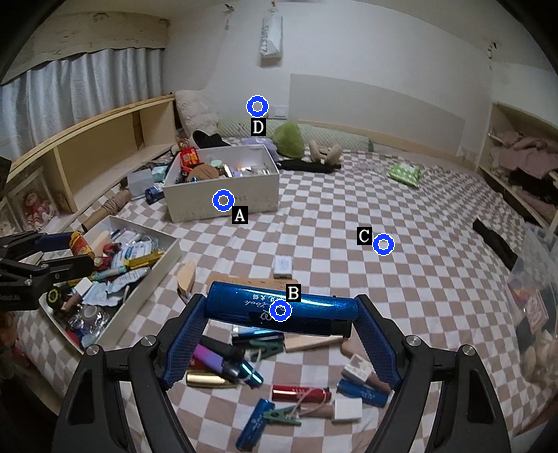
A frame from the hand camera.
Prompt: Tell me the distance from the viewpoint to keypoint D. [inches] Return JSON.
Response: {"result_in": 44.3}

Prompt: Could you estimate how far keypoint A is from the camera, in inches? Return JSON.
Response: {"result_in": 21.3}

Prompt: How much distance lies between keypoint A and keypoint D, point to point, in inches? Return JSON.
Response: {"result_in": 36.2}

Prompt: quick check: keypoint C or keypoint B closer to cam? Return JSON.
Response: {"result": "keypoint B"}

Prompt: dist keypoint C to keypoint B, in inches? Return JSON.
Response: {"result_in": 18.5}

